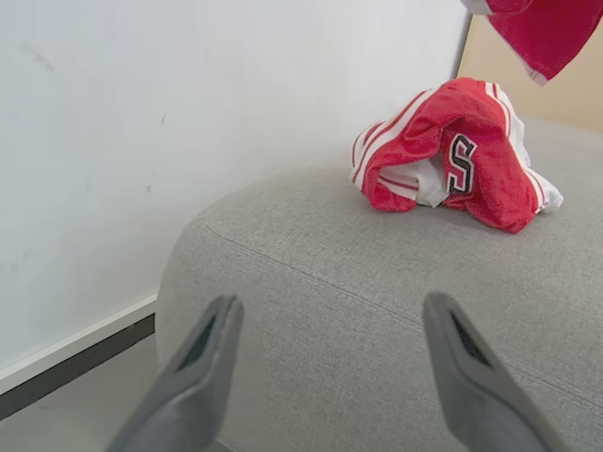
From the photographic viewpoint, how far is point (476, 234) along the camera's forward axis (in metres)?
0.402

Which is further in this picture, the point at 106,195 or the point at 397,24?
the point at 397,24

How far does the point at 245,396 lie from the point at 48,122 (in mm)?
373

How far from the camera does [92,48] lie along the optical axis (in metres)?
0.541

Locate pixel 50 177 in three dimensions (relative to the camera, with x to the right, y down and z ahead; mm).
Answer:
(-290, -55, 543)

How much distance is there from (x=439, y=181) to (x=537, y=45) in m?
0.168

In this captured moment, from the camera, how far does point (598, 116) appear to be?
1311mm

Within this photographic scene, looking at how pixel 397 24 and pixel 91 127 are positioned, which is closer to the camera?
pixel 91 127

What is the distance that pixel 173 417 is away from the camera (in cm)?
7.2

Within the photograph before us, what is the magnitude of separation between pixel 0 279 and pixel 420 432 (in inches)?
19.39

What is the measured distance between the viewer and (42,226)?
552 millimetres

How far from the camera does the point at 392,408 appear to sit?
32.3cm

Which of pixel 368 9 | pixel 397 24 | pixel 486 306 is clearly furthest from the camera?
pixel 397 24

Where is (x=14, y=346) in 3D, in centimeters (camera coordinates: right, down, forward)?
(-35.9, 15.1, 56.4)

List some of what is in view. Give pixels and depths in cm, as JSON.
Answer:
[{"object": "grey seat", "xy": [581, 320], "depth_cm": 31.8}]

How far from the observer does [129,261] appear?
0.682 m

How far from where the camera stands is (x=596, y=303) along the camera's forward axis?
33.3 centimetres

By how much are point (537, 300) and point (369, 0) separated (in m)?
0.840
